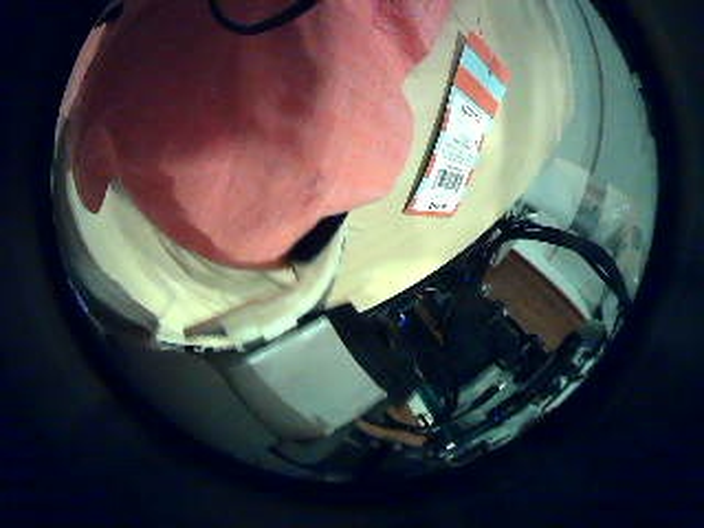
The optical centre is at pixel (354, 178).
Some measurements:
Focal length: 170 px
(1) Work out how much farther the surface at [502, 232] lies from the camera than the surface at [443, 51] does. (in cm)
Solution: 17.9
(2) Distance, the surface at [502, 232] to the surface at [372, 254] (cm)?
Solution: 30.8
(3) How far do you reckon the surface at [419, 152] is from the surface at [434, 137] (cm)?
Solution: 1.0
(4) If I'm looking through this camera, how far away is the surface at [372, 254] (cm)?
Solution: 7.9
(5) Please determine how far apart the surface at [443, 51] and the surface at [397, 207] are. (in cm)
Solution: 6.9
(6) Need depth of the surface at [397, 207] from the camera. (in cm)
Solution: 7.2
